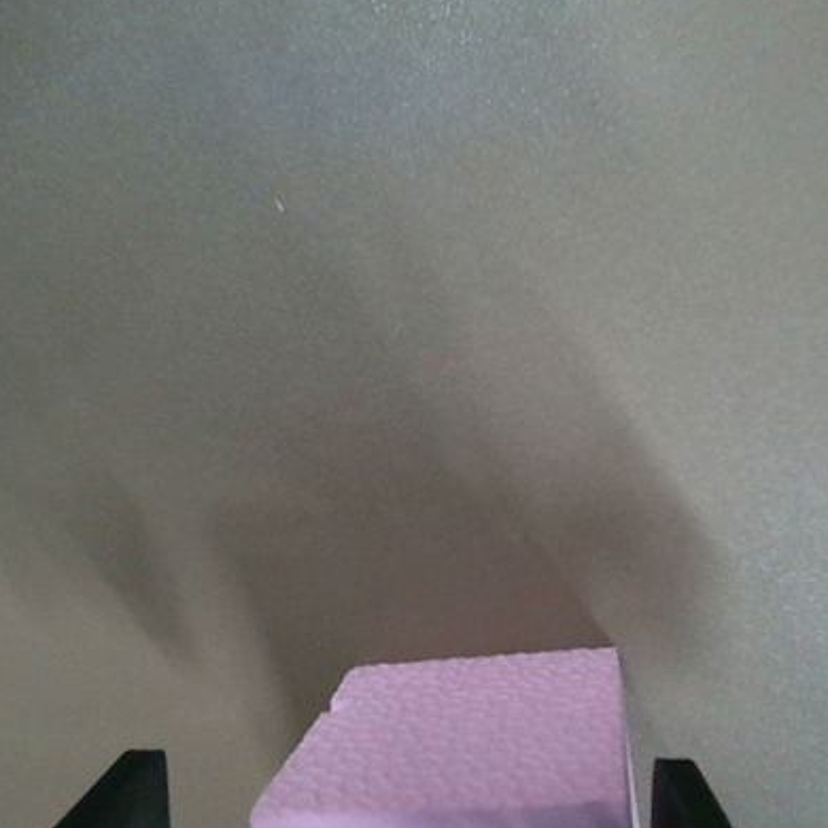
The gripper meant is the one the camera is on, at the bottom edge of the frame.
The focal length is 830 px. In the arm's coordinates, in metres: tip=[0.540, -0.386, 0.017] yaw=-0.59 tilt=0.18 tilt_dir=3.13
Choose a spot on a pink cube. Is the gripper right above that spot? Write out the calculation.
Pink cube: at (455, 820)
Spot straight below the gripper: (411, 800)
Offset right in the picture ≈ 0.015 m
Offset up in the picture ≈ 0.019 m (as if seen from straight overhead; perspective puts the point's pixel below the landing spot)
Picture right, in the arm's axes = (cos(yaw), sin(yaw)) = (cos(-0.59), sin(-0.59)) = (0.831, -0.556)
Picture up, in the arm's axes = (-sin(yaw), cos(yaw)) = (0.556, 0.831)
Move = offset right * picture right + offset up * picture up = 0.015 * (0.831, -0.556) + 0.019 * (0.556, 0.831) = (0.023, 0.007) m
Target = tip + move = (0.540, -0.386) + (0.023, 0.007) = (0.563, -0.379) m
Distance to move = sqrt(0.023^2 + 0.007^2) = 0.024 m
Lined up (within 0.02 m)? 0.024 >= 0.02, so no
